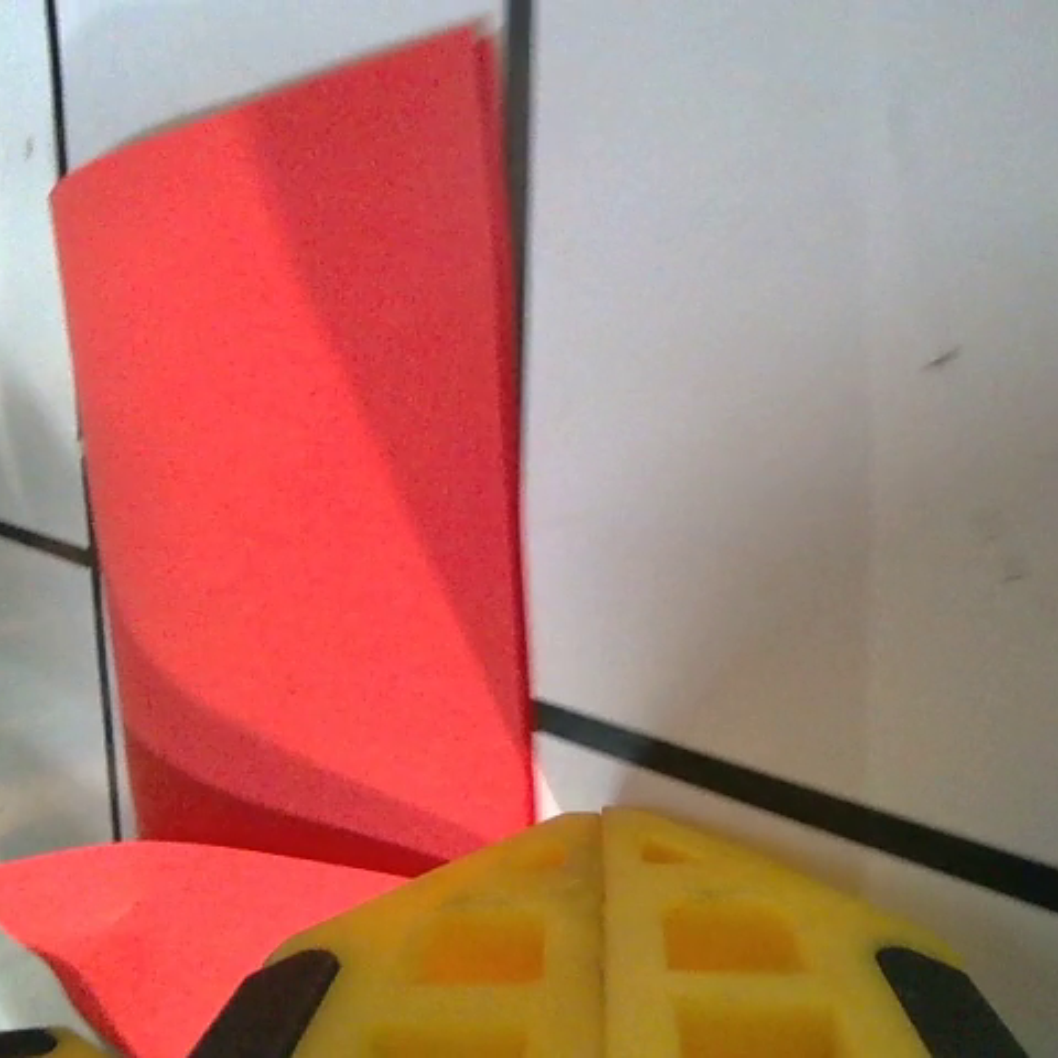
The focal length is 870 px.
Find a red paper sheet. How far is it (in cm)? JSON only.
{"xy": [285, 265], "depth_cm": 11.3}
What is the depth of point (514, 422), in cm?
9.5
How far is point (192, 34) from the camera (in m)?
0.12
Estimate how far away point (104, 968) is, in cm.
16.3
